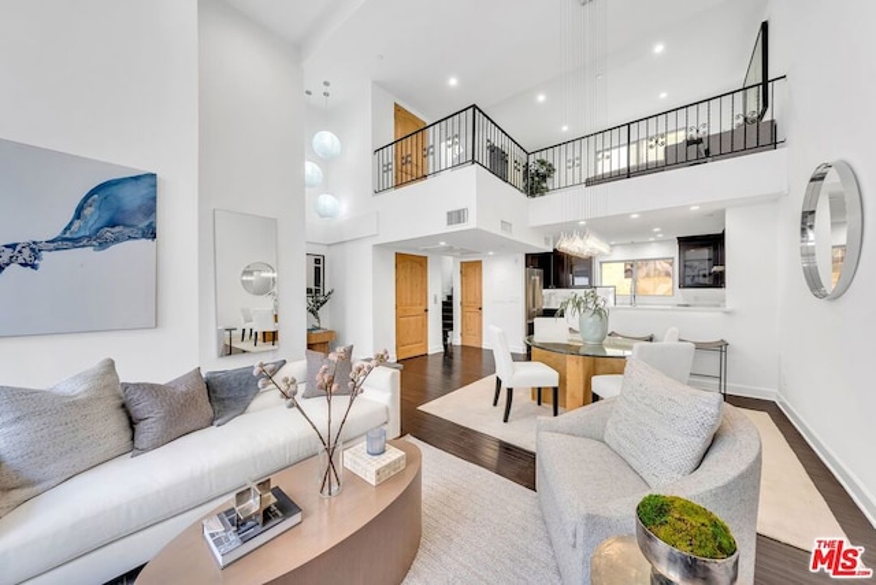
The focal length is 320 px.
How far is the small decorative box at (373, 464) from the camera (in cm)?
160.4
